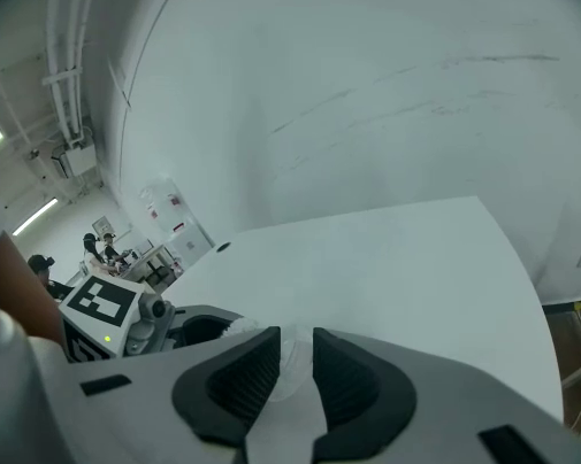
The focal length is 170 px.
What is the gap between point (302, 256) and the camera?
1.256 feet

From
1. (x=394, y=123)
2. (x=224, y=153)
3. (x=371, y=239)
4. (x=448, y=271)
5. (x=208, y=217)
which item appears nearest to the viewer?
(x=448, y=271)

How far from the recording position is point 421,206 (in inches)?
13.02

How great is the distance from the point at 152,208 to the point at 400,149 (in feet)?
5.43

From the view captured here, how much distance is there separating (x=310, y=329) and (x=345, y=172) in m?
0.53

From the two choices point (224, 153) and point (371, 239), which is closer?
point (371, 239)

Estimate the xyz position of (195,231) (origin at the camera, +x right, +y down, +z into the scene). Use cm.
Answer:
(-82.9, -1.1, 141.2)

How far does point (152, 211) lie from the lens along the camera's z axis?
1235 mm

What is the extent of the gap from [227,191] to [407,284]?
99.9 centimetres

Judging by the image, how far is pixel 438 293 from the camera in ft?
0.56

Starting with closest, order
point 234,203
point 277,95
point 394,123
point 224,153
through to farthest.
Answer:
1. point 394,123
2. point 277,95
3. point 224,153
4. point 234,203

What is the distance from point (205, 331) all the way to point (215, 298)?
9.20 inches

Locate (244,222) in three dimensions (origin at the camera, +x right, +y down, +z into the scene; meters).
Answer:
(-0.286, -0.062, 1.068)

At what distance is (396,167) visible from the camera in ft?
1.60

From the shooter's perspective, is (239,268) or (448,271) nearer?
(448,271)

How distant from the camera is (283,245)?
0.47m

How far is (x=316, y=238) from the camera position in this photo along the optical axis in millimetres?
420

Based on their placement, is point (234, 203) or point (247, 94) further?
point (234, 203)

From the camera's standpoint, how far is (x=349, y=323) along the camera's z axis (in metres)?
0.20

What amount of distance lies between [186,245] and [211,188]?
600 mm

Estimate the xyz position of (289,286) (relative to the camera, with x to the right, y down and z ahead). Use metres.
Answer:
(-0.002, 0.103, 0.319)

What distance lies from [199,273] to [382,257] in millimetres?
565

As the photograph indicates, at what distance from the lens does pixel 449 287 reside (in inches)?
6.54
